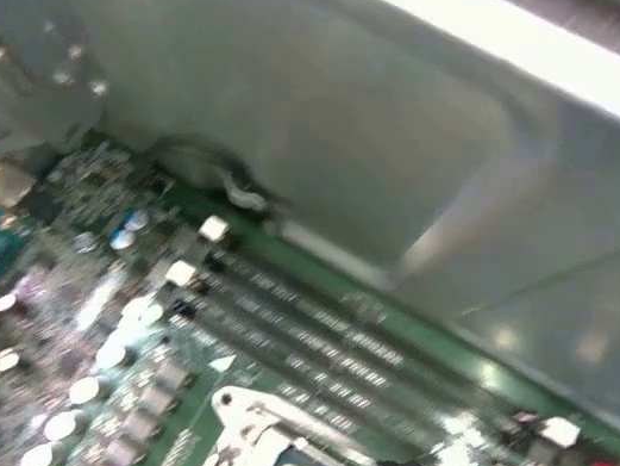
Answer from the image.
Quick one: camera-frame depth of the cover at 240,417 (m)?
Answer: 0.166 metres
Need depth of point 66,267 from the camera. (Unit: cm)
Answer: 17.8 centimetres
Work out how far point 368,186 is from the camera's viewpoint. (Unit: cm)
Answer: 11.9 centimetres
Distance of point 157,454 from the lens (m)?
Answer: 0.163 metres
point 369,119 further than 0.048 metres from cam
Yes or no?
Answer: yes
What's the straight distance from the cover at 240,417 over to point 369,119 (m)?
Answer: 0.119 metres
